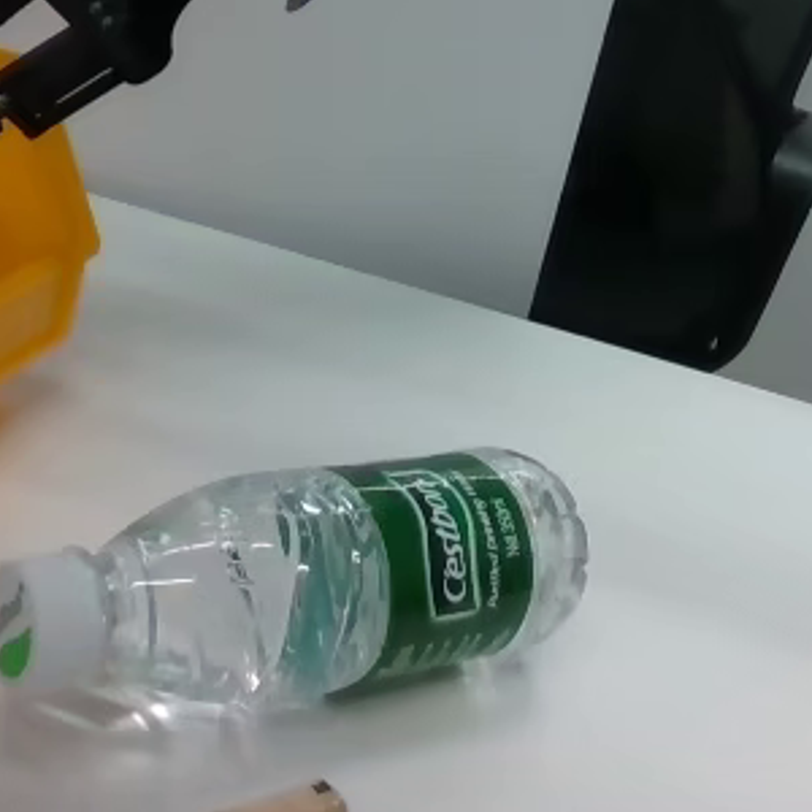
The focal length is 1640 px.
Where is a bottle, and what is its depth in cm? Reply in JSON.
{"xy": [285, 588], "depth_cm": 41.9}
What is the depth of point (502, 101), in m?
0.857
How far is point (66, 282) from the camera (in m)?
0.581
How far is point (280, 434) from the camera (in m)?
0.621
